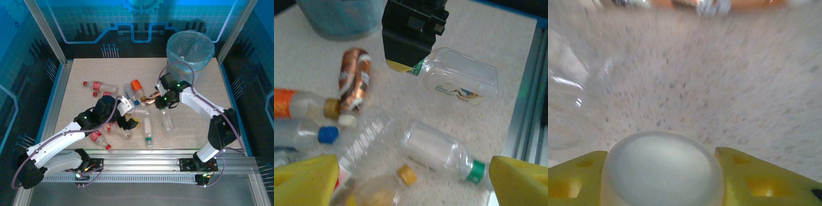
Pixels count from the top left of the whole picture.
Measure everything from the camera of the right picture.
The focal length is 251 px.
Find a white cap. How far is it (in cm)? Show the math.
Pixel: (661, 170)
Edge pixels: (601, 176), (722, 176)
Span in pixels = 722 - 601 = 121 px
Physical span ≈ 3.5 cm
Distance from the camera = focal length · physical span / span in pixels = 251 · 3.5 / 121 = 7.3 cm
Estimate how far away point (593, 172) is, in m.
0.072
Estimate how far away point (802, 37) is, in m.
0.189
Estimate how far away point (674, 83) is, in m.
0.208
